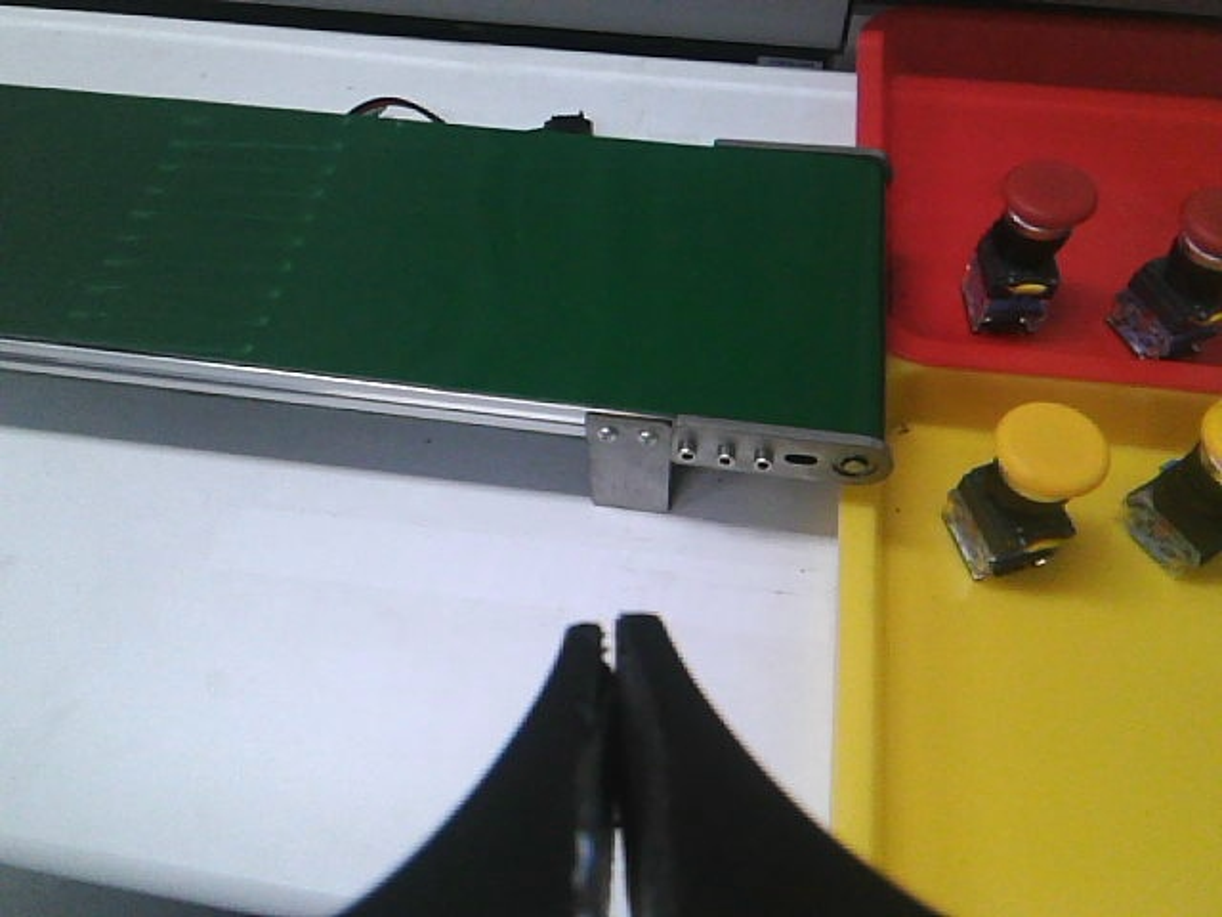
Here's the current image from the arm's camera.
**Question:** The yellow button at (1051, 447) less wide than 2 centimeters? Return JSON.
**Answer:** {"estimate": false}

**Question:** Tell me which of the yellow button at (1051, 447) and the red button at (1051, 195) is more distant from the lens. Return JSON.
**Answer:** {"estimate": "red button"}

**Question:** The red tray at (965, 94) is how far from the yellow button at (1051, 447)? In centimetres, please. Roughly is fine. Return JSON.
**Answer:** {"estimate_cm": 30}

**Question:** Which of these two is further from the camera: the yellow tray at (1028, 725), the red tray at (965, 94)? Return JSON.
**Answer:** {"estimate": "red tray"}

